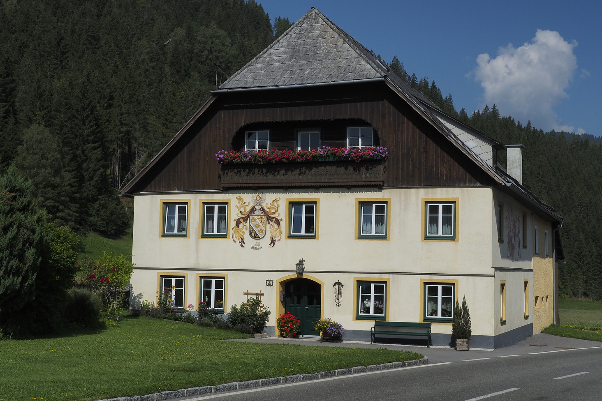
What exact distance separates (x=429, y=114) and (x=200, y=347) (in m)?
11.2

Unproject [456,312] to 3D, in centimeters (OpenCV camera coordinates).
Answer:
(515, 372, 2357)

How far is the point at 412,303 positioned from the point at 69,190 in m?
52.0

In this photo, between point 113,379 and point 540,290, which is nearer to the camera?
point 113,379

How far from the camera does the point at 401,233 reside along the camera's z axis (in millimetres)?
24935

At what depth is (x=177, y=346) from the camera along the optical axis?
1920cm

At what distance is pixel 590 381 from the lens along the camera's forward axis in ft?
48.5

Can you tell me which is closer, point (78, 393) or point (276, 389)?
point (78, 393)

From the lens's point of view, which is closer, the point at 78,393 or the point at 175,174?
the point at 78,393

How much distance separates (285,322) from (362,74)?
9.38m

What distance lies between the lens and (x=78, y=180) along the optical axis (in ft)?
239

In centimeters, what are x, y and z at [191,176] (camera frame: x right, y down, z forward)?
(-428, -92, 2788)

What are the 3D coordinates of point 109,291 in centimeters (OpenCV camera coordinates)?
(-765, 363, 2844)

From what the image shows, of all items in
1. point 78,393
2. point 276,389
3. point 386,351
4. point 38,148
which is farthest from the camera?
point 38,148

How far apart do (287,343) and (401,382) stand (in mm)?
8887

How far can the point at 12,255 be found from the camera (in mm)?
19415

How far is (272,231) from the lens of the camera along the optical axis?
26615 millimetres

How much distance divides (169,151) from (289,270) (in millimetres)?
6853

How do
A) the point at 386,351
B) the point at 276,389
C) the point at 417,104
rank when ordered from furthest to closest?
the point at 417,104 > the point at 386,351 > the point at 276,389

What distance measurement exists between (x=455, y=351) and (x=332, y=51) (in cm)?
1212

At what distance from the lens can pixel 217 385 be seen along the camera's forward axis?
40.3 feet

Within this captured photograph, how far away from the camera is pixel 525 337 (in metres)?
29.8

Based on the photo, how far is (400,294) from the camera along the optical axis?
2473 centimetres
